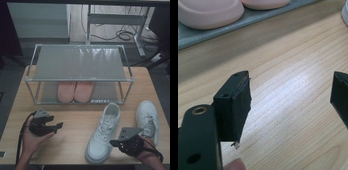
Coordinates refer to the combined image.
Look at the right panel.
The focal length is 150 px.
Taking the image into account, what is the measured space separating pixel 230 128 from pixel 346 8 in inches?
11.28

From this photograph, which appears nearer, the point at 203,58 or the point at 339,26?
the point at 203,58

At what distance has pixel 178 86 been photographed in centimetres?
17.4

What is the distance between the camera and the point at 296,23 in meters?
0.25

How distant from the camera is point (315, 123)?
164 mm

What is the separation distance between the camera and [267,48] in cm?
21.4

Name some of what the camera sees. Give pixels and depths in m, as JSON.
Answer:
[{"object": "desk", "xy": [298, 106], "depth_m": 0.173}]

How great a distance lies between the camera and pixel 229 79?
0.10m

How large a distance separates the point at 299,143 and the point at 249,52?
0.13 m

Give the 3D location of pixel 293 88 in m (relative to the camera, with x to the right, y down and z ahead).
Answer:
(0.037, 0.004, 0.185)

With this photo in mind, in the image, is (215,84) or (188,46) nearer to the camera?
(215,84)

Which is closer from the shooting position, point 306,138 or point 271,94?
point 306,138

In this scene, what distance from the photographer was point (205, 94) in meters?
0.17

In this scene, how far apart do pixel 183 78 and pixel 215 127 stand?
135 millimetres

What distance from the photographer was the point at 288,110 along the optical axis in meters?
0.17

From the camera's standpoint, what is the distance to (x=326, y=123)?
165mm

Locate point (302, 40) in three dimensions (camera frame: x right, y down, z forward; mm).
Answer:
(60, -67, 229)

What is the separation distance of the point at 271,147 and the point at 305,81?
3.56 inches
